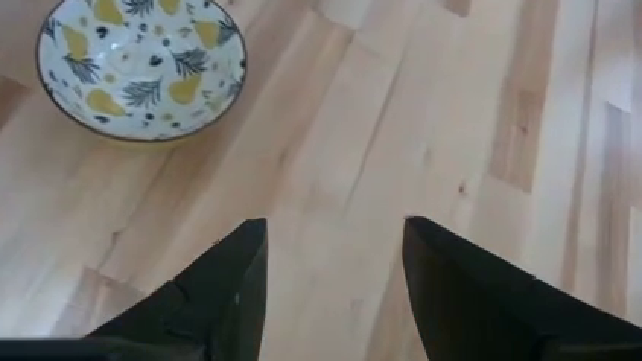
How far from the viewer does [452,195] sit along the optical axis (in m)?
0.374

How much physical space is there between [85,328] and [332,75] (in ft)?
0.810

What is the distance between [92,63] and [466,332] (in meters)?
0.306

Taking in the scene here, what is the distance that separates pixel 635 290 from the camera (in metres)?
0.385

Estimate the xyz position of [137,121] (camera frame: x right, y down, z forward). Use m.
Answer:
(-0.120, -0.039, 0.314)

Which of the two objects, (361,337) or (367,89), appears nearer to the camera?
(361,337)

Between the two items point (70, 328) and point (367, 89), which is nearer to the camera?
point (70, 328)

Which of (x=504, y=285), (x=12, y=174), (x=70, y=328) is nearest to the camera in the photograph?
(x=504, y=285)

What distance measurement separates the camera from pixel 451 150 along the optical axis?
0.391 m

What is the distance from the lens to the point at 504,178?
0.395 m

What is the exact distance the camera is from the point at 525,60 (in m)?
0.463

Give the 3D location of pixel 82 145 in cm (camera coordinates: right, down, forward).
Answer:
(-15.3, -2.2, 30.6)

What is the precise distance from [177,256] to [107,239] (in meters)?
0.042

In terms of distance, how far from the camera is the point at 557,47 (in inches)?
19.06

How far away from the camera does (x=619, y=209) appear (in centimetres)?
41.7

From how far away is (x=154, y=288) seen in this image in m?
0.284

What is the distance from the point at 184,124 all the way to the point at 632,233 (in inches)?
14.19

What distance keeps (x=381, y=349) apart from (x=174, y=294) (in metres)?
0.261

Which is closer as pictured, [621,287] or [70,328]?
[70,328]

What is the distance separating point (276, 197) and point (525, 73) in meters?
0.273

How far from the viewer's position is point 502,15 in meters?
0.481

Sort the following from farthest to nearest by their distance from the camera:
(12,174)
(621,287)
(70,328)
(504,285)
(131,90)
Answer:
1. (621,287)
2. (131,90)
3. (12,174)
4. (70,328)
5. (504,285)

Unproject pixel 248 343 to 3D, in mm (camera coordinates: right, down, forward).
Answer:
(-12, 27, 83)
